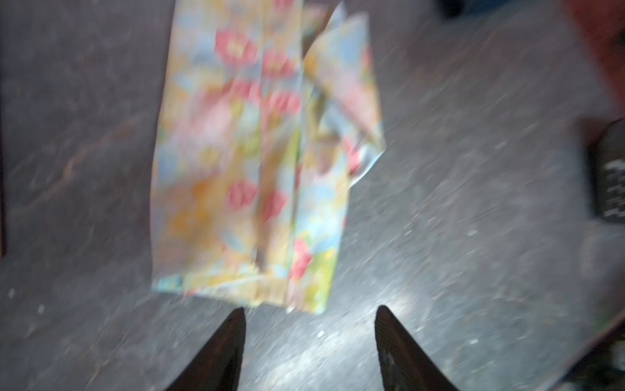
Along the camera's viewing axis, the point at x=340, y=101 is 25.4 cm out.
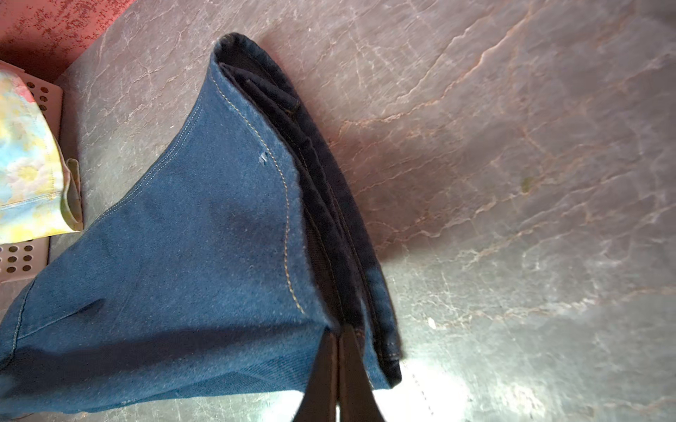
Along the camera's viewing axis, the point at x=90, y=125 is 37.5 cm out.
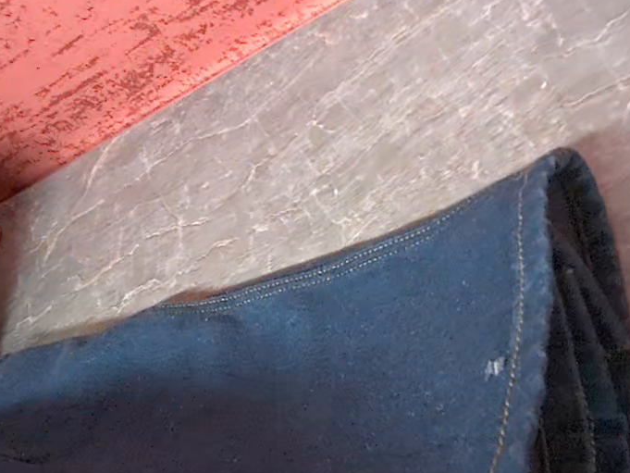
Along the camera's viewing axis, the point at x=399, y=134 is 37.0 cm out.
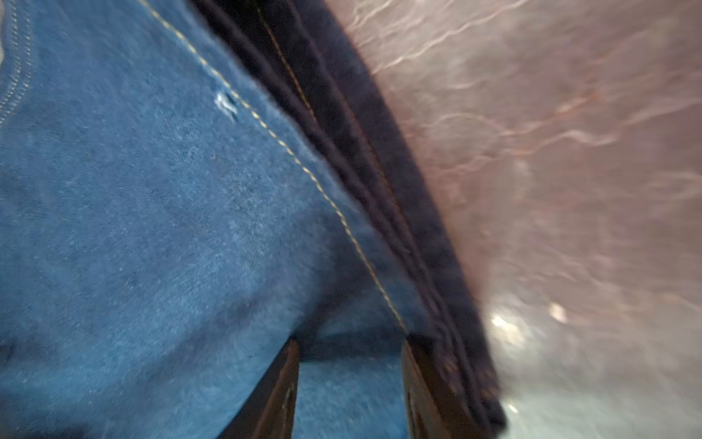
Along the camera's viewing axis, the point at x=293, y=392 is 8.7 cm out.
